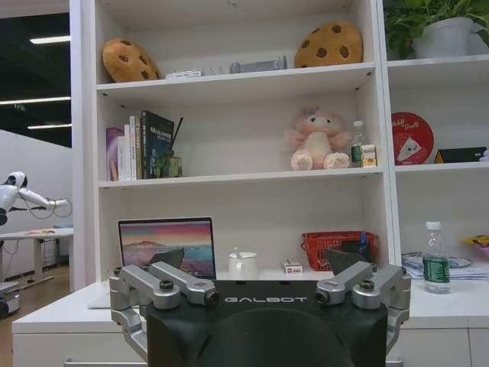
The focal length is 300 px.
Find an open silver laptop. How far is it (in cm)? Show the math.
Position in the image: (166, 243)
Edge pixels: (120, 251), (213, 247)
Size in pixels = sqrt((213 - 120)^2 + (251 - 247)^2) = 93 px
True size ≈ 29.9 cm
Distance from the camera = focal length * true size / size in pixels = 300 * 29.9 / 93 = 96.5 cm
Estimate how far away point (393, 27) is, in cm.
106.3
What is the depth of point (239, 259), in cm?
86.4
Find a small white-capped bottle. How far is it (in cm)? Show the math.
Position in the image: (435, 261)
Edge pixels: (433, 221), (437, 293)
Size in pixels = sqrt((437 - 433)^2 + (293 - 221)^2) = 72 px
True size ≈ 17.9 cm
Distance from the camera = focal length * true size / size in pixels = 300 * 17.9 / 72 = 74.6 cm
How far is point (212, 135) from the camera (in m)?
1.255
